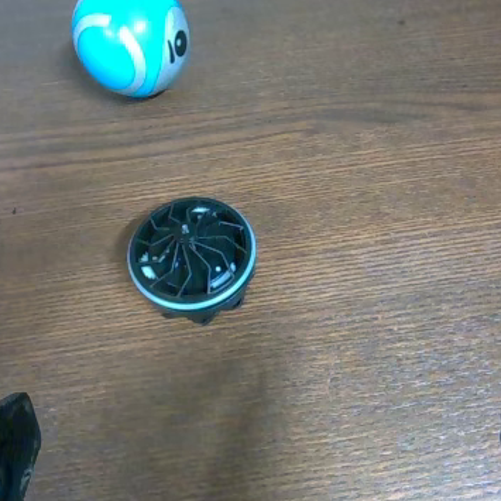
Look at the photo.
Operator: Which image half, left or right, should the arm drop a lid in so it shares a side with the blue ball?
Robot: Left.
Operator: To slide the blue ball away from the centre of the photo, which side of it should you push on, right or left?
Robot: Right.
